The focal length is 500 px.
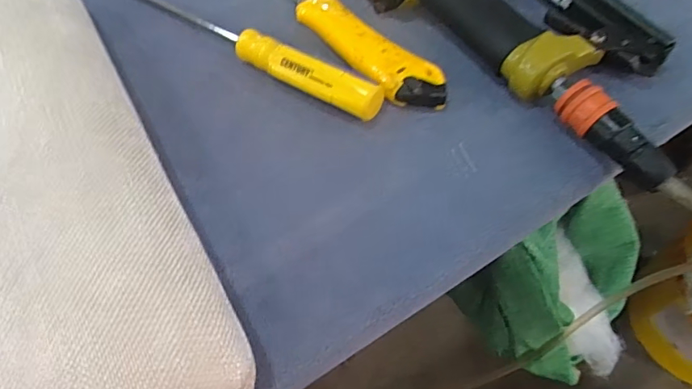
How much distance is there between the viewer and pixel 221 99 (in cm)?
35.1

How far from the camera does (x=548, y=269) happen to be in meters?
0.44

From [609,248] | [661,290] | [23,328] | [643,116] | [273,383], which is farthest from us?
[661,290]

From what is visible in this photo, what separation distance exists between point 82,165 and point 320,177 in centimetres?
13.6

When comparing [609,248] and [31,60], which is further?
[609,248]

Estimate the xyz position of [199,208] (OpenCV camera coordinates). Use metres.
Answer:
(-0.090, 0.008, 0.309)

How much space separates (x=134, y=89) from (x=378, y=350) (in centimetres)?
77.4

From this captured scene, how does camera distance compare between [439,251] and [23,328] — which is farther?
[439,251]

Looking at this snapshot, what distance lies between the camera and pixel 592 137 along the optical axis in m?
0.31

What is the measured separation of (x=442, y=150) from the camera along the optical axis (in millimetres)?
326

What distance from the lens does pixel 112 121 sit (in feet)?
0.91

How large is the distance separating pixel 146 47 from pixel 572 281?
47.7 centimetres

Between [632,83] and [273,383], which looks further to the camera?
[632,83]

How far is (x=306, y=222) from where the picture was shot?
0.31 meters

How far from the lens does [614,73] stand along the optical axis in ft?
1.14

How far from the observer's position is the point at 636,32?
0.34 m

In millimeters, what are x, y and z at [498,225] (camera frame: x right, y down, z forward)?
(91, 18, 300)

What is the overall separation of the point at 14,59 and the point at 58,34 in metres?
0.03

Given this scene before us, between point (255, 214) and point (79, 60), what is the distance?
137 millimetres

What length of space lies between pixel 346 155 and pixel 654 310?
0.89 m

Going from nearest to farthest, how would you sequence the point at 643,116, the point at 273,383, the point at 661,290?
the point at 273,383 < the point at 643,116 < the point at 661,290

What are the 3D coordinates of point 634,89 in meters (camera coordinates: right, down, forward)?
(0.197, -0.072, 0.345)

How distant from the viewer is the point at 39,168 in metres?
0.25
